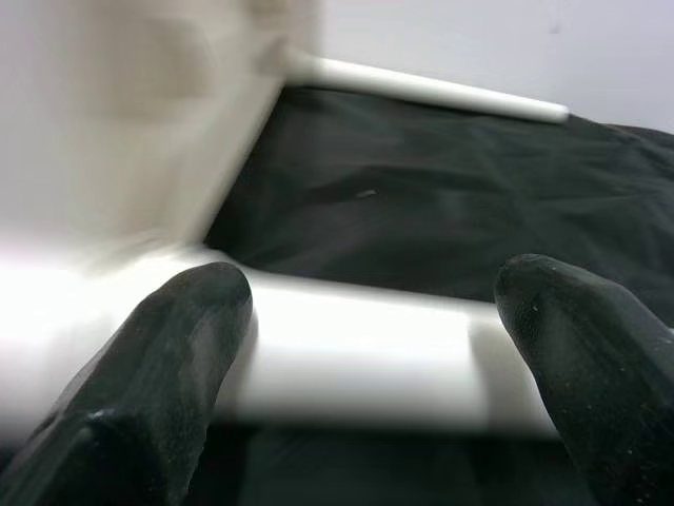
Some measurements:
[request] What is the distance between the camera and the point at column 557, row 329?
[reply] ~3.0 inches
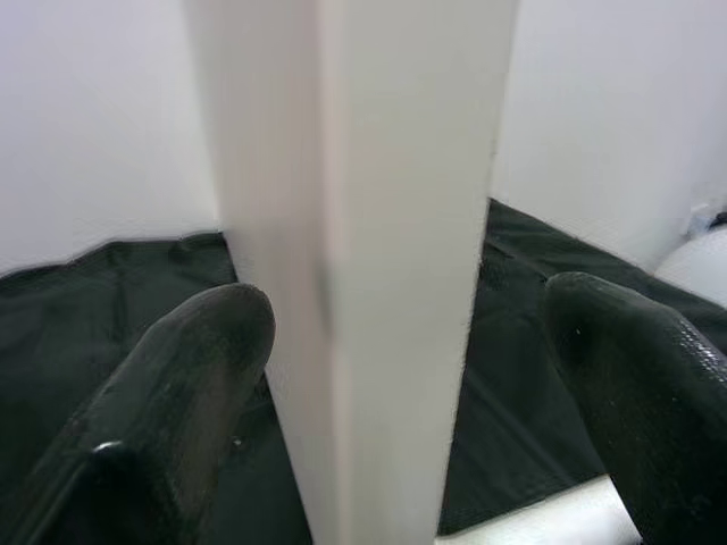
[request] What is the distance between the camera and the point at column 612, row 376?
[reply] ~2.9 inches
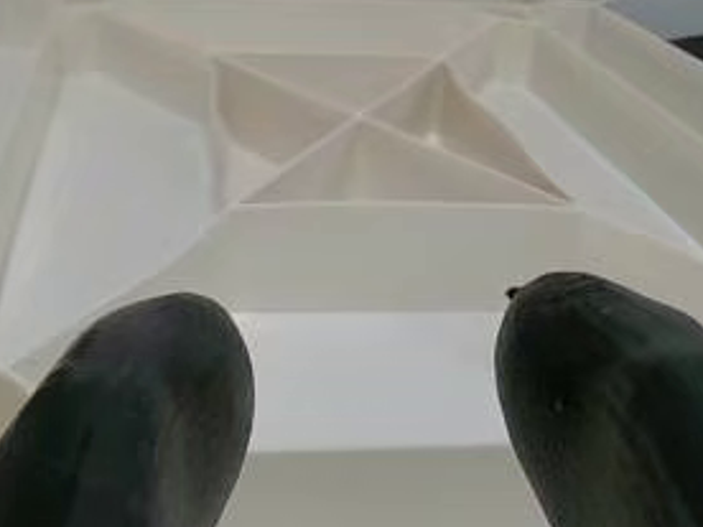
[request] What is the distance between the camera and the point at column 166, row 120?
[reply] ~16.1 inches
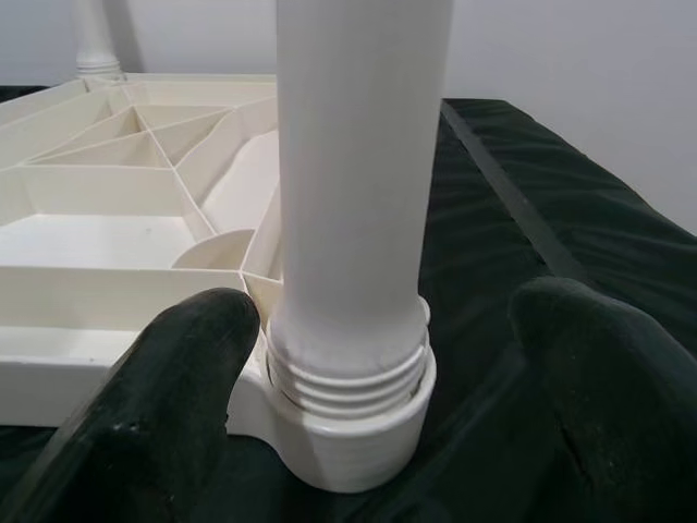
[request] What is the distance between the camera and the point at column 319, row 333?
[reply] ~4.1 inches
